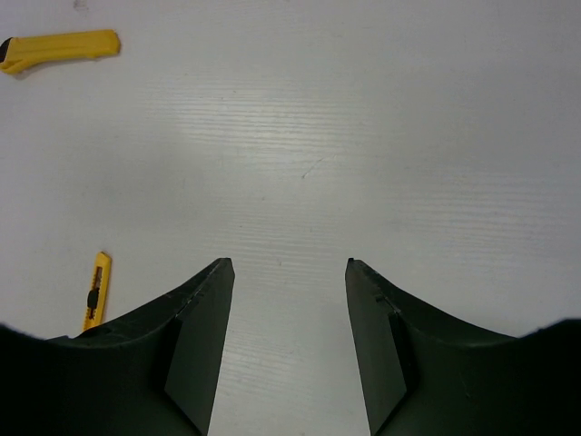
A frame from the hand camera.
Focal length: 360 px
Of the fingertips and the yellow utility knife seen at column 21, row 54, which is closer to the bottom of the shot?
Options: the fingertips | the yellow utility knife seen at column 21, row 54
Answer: the fingertips
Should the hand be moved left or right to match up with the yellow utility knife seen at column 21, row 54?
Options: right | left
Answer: left
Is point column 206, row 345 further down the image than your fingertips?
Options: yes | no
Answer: yes
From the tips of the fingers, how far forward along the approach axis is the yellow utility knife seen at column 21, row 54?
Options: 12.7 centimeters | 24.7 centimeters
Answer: 24.7 centimeters
